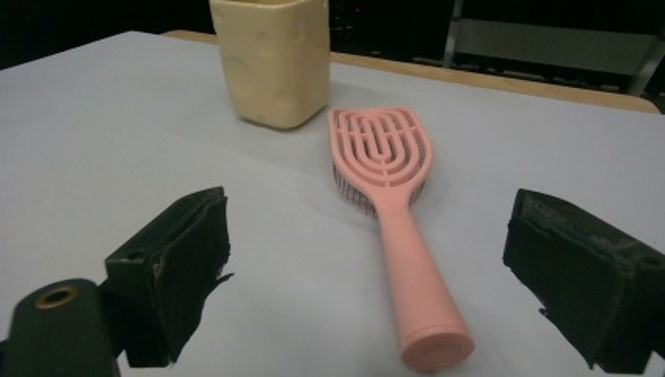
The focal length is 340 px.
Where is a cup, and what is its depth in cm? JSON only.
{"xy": [273, 33], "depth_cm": 26.6}
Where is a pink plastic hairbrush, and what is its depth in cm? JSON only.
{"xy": [380, 142], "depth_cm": 25.5}
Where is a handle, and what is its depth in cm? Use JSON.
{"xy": [435, 336], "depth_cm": 13.5}
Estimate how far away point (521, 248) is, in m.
0.09
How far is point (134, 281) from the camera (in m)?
0.06
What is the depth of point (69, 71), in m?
0.47
